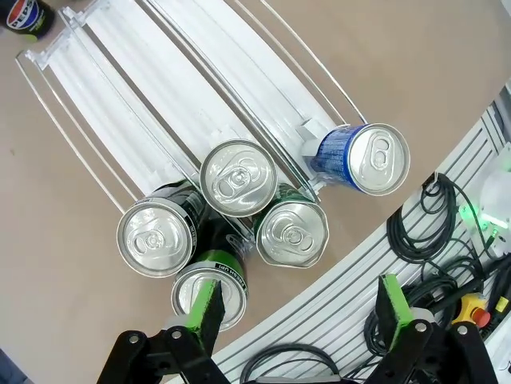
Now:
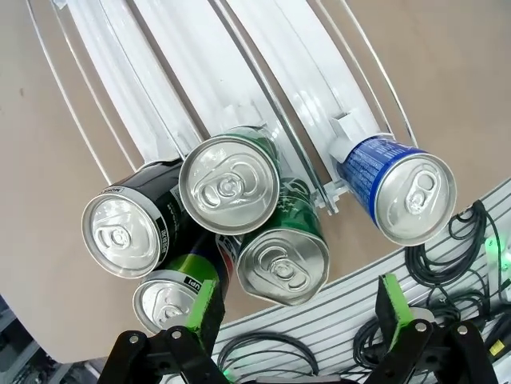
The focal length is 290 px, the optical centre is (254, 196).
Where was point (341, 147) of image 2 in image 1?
[311, 146]
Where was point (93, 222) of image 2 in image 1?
[126, 235]
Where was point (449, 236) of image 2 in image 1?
[425, 213]
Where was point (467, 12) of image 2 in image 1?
[392, 13]
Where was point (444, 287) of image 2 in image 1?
[433, 260]
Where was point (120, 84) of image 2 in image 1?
[112, 130]
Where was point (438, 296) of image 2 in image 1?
[431, 270]
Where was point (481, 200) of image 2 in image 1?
[445, 173]
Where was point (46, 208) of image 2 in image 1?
[53, 260]
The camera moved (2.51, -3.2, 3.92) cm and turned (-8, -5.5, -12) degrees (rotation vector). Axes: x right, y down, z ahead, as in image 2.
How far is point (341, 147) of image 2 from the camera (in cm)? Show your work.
In image 1: (311, 146)
Lens distortion: small
Without the rotation = (311, 146) rotated by (8, 5.5, 12) degrees = (357, 118)
Shift in y = 118 - 147 = -29 px
Pixels from centre = 118 - 196 = -78 px
Depth = (focal length · move down - pixels from centre · move ahead) / shift = (290 · (-3.2) - (-78) · 3.92) / (-29) = (-928 - (-305.76)) / (-29) = -622.24 / (-29) = 21.5 cm
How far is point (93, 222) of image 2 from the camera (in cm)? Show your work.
In image 1: (126, 235)
Lens distortion: too large to triangulate
Depth ≈ 15.1 cm
